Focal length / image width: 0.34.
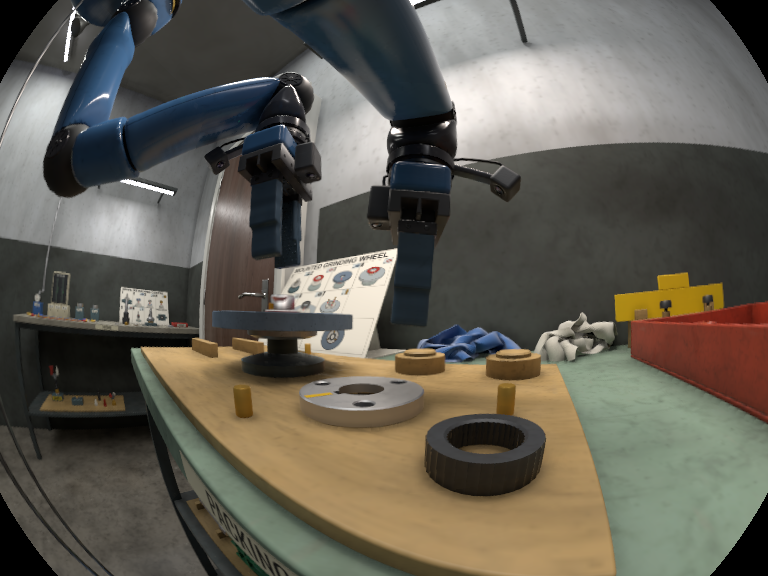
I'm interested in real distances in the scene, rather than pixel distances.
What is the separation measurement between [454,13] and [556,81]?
27.63 inches

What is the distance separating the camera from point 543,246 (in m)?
0.53

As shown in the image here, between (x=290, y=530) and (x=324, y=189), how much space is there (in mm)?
1023

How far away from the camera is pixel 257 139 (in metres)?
0.21

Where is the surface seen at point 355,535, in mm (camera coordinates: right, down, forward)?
(-9, 79, 57)

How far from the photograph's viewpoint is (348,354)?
53.7cm

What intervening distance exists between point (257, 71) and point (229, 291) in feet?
6.14

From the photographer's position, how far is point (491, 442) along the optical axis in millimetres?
113

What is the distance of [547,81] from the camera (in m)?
0.52

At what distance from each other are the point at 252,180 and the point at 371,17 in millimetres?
186

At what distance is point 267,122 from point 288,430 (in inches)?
11.55

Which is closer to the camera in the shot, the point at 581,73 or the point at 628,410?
the point at 628,410

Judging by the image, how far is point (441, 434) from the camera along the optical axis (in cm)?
10.5

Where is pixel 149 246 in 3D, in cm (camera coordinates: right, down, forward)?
(-192.1, -34.0, 152.3)

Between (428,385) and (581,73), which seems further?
(581,73)

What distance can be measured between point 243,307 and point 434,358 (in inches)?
37.42

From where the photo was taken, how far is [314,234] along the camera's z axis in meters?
0.95

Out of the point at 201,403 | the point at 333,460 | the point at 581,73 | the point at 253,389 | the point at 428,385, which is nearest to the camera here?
the point at 333,460

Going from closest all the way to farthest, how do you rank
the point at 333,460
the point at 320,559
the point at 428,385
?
the point at 320,559
the point at 333,460
the point at 428,385

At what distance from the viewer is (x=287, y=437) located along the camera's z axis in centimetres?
12.8

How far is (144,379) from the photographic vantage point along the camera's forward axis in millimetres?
213

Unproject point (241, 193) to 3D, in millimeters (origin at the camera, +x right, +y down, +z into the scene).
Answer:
(-736, -488, 1158)

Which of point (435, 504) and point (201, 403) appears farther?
point (201, 403)
